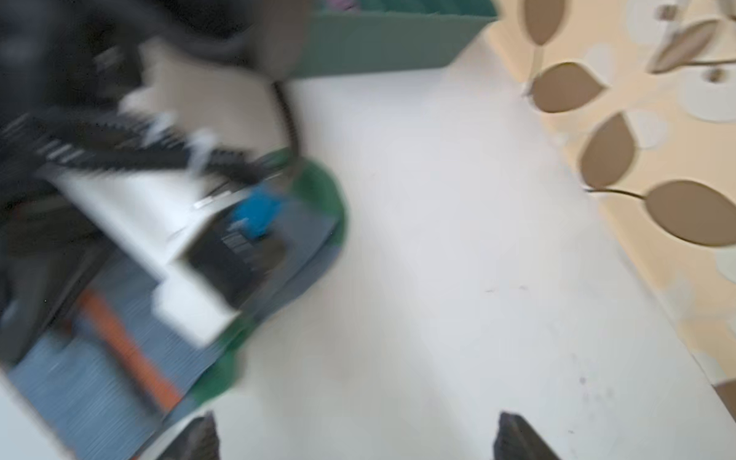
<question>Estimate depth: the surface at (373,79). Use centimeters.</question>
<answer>44.5 cm</answer>
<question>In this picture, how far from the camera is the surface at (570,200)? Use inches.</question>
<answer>21.4 in</answer>
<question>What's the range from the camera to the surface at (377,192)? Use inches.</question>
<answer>14.9 in</answer>
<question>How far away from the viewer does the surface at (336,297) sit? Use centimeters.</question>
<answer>31.5 cm</answer>
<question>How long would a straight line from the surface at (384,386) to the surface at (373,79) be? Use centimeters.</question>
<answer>29.5 cm</answer>
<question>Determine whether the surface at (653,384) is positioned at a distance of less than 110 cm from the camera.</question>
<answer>yes</answer>
